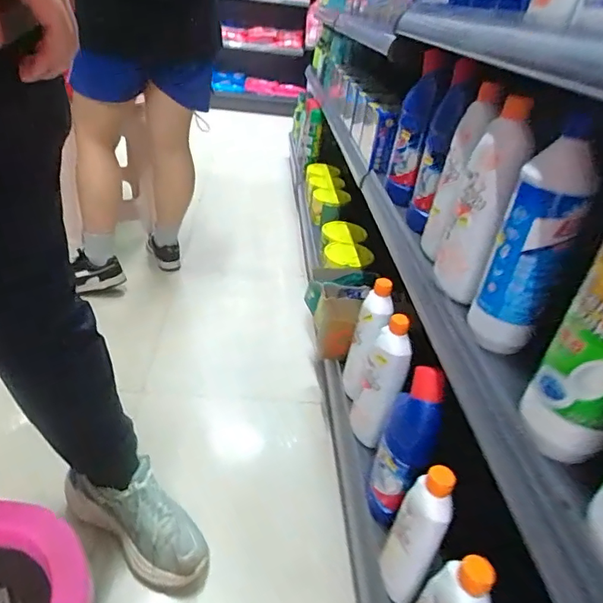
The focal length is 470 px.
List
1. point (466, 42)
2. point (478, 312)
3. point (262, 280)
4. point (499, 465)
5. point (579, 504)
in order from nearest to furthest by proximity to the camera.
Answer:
point (579, 504) < point (499, 465) < point (478, 312) < point (466, 42) < point (262, 280)

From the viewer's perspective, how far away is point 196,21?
1.16 metres

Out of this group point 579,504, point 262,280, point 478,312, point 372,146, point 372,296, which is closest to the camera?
point 579,504

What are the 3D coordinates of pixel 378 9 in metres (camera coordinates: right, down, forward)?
(0.180, -0.685, 1.072)

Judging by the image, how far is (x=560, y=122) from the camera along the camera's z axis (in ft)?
1.53

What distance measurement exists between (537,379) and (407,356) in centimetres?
32.4

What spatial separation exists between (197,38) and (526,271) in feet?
3.51

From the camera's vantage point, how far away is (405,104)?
2.942ft

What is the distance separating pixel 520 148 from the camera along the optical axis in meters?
0.51

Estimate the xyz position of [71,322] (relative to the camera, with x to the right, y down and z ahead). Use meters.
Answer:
(-0.303, 0.026, 0.606)

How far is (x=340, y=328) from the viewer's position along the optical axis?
3.442 feet

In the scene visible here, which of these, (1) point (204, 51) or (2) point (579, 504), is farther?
(1) point (204, 51)

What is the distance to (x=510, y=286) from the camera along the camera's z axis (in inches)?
20.52

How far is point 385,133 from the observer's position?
3.362 feet

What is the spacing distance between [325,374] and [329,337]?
0.08m

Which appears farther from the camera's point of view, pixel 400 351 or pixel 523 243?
pixel 400 351

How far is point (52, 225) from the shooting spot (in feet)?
1.78

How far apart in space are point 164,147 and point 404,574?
1.22m

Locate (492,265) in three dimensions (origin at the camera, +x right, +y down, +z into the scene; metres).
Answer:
(0.214, -0.042, 0.541)

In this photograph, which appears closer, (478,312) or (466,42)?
(478,312)

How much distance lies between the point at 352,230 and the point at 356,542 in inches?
34.74

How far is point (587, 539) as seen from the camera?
0.38 meters

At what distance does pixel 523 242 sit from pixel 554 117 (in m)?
0.13
